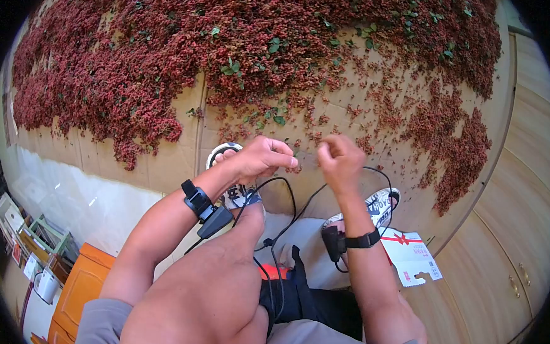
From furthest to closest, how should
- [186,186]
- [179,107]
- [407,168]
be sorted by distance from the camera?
[407,168] > [179,107] > [186,186]

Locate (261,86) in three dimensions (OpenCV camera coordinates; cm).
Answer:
(-2.8, -18.3, 38.7)

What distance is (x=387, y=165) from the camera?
0.51 meters

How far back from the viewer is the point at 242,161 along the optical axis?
335 mm

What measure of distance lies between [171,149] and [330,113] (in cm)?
40.2

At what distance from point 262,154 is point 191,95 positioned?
0.733 feet

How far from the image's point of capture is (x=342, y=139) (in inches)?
13.43

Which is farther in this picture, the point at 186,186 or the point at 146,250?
the point at 186,186

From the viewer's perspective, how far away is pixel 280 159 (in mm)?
348

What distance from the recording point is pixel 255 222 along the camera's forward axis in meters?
0.43

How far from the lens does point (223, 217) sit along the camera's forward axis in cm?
31.9

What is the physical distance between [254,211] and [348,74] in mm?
390

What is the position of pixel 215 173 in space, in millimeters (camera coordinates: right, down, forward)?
(-103, 3, 323)

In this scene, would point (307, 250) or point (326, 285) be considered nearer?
point (307, 250)

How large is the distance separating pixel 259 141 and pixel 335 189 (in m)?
0.17

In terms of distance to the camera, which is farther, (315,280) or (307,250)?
(315,280)

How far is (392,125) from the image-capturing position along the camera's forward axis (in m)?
0.44

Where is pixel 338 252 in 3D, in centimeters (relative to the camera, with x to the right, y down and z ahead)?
(12.5, 15.5, 33.9)

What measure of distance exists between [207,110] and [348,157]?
313 millimetres

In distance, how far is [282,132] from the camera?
1.481 ft

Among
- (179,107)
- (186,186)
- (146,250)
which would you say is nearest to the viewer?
(146,250)

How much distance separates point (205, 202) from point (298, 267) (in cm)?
31.3

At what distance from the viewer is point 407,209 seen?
1.989ft
